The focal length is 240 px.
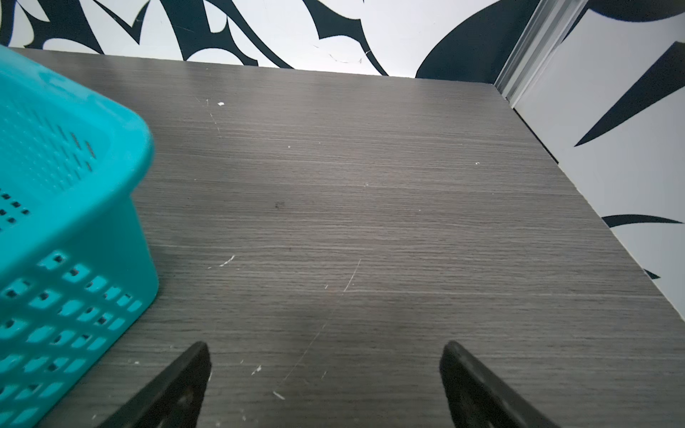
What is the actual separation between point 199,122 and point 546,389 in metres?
0.369

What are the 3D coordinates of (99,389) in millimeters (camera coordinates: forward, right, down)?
(128, -124, 87)

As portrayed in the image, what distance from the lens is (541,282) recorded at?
0.184m

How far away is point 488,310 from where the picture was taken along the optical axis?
0.547 ft

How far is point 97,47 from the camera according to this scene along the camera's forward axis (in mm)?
379

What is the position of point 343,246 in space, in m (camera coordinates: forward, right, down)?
(0.189, 0.009, 0.023)

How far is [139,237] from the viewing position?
124 mm

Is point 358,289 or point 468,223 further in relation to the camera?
point 468,223

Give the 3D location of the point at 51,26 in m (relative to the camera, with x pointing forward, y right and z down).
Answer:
(0.362, -0.423, -0.267)

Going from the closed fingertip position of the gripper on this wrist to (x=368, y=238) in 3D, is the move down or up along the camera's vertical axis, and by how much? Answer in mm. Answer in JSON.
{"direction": "up", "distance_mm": 33}

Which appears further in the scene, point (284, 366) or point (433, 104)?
point (433, 104)

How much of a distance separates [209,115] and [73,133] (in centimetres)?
19.1

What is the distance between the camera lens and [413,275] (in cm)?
17.8

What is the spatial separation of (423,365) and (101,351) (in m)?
0.184

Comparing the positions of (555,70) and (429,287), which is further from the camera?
(555,70)

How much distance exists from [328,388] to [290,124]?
0.825 ft

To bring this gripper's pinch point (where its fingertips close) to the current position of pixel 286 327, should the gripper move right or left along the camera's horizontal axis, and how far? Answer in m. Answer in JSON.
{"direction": "left", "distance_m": 0.029}

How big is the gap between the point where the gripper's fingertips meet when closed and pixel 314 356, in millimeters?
56

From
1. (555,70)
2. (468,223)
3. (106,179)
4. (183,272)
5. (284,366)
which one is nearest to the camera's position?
(106,179)

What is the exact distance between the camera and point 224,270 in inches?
6.73

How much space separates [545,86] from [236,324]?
0.487 m

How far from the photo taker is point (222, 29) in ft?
1.191

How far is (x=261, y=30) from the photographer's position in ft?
1.193

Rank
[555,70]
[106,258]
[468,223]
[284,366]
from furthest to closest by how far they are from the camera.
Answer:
[555,70], [468,223], [284,366], [106,258]

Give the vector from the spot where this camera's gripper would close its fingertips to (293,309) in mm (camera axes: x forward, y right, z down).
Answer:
(63, -26, 7)

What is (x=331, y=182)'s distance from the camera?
23.2 cm

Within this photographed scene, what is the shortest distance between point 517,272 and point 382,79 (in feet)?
1.071
